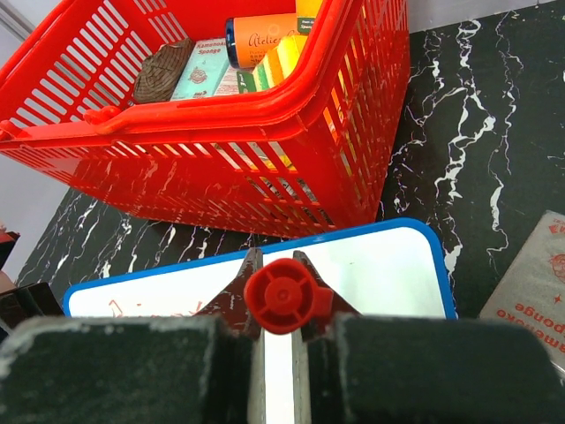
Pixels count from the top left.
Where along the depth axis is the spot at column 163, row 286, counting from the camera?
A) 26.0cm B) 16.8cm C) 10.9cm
A) 26.0cm
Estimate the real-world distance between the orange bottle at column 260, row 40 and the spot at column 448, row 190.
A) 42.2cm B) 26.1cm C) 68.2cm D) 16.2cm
B) 26.1cm
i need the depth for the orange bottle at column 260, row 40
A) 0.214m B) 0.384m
B) 0.384m
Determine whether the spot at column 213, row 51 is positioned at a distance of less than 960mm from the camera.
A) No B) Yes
B) Yes
